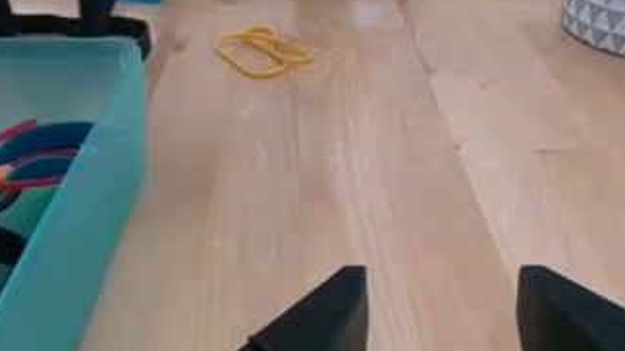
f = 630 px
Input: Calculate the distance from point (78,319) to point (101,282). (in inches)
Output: 1.1
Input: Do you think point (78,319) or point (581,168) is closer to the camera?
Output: point (78,319)
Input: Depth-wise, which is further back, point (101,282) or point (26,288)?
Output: point (101,282)
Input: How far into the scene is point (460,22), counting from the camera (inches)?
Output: 20.7
